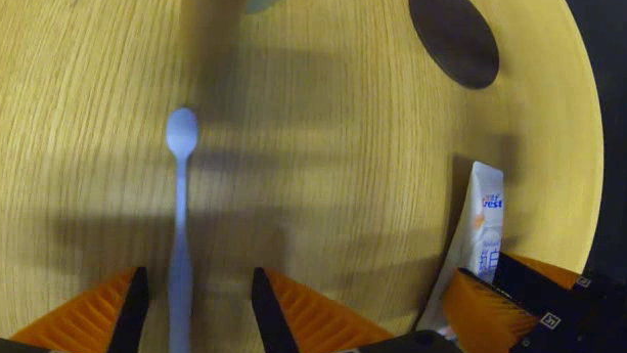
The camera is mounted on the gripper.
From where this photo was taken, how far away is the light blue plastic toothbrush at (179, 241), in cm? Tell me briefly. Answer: The light blue plastic toothbrush at (179, 241) has a depth from the camera of 13.4 cm.
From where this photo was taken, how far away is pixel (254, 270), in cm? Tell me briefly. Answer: Pixel (254, 270) has a depth from the camera of 14.9 cm.
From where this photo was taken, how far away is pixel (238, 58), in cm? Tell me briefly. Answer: Pixel (238, 58) has a depth from the camera of 14.9 cm.
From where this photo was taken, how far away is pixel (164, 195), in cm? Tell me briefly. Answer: Pixel (164, 195) has a depth from the camera of 13.4 cm.
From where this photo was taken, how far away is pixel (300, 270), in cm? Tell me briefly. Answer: Pixel (300, 270) has a depth from the camera of 15.9 cm.
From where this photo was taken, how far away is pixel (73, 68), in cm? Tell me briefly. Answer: Pixel (73, 68) has a depth from the camera of 11.5 cm.
